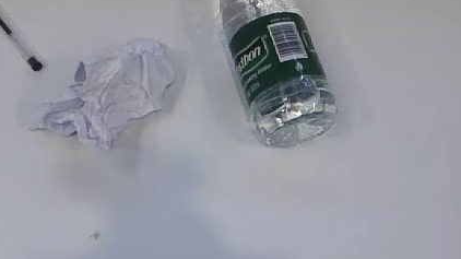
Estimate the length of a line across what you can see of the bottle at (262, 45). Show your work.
Physical size ≈ 5.7 cm
Edge pixels: (232, 55), (307, 31)
Apparent size = √((307 − 232)² + (55 − 31)²) = 79 px
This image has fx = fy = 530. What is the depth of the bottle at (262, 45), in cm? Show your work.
Distance from the camera = focal length × physical size / apparent size = 530 × 5.7 / 79 = 38.2 cm
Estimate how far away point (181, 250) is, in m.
0.390
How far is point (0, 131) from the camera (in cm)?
41.6
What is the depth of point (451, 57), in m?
0.447
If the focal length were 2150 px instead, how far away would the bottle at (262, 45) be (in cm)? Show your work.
Distance from the camera = focal length × physical size / apparent size = 2150 × 5.7 / 79 = 155.1 cm
